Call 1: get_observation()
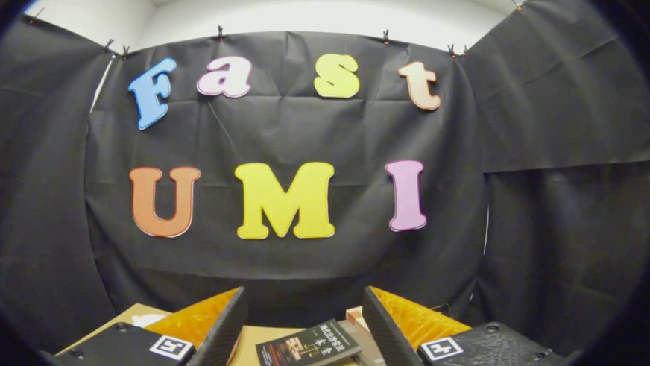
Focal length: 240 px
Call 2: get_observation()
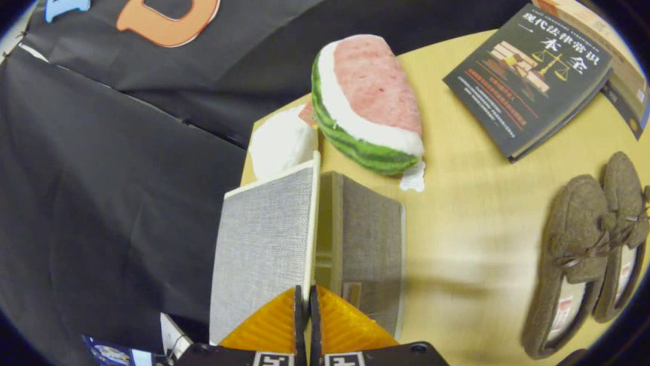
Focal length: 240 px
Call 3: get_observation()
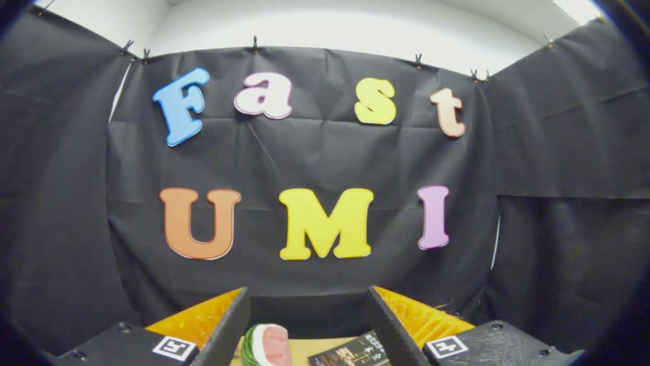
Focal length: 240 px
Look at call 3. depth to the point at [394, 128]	40.1 inches
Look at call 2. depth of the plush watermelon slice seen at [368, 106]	11.6 inches
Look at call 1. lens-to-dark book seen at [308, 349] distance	19.0 inches
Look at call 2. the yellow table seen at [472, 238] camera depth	10.2 inches
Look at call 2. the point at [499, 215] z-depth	9.7 inches
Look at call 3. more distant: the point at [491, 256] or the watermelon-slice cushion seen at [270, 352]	the point at [491, 256]
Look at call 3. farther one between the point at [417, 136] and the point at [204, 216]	the point at [417, 136]
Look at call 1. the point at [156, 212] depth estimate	30.7 inches
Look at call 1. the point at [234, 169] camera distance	33.5 inches
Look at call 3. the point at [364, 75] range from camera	39.9 inches
